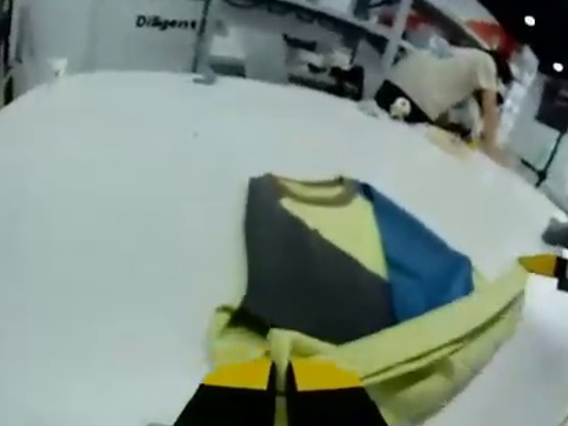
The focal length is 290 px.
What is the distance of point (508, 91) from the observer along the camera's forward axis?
3.311 metres

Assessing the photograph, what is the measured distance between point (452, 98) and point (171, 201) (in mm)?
1607

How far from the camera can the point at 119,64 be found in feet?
6.650

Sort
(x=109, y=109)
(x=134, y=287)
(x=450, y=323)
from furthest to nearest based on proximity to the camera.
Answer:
1. (x=109, y=109)
2. (x=134, y=287)
3. (x=450, y=323)

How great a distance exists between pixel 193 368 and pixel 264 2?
2807mm

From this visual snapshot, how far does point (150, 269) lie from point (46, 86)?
77.5cm

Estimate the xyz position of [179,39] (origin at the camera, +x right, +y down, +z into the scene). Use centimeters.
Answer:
(-88.8, -152.4, 211.2)

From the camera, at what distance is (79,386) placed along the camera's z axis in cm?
12.4

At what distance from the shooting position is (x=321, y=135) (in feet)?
2.047

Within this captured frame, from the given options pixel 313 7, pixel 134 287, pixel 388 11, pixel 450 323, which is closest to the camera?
pixel 450 323

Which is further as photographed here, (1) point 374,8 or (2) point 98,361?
(1) point 374,8

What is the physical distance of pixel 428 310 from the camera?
0.254 m

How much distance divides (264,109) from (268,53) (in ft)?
3.942

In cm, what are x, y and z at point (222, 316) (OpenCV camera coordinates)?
(-4.3, 7.2, 19.2)

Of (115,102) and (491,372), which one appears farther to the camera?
(115,102)

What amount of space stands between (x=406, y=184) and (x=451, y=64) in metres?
1.237

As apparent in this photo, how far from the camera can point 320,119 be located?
74.8 cm

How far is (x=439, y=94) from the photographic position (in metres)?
1.313

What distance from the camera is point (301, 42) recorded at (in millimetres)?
2490

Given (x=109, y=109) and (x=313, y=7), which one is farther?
(x=313, y=7)

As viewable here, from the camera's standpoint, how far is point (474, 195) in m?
0.641

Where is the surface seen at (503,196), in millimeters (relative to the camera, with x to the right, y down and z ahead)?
(719, -65, 760)

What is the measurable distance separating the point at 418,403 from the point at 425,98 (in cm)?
153.3
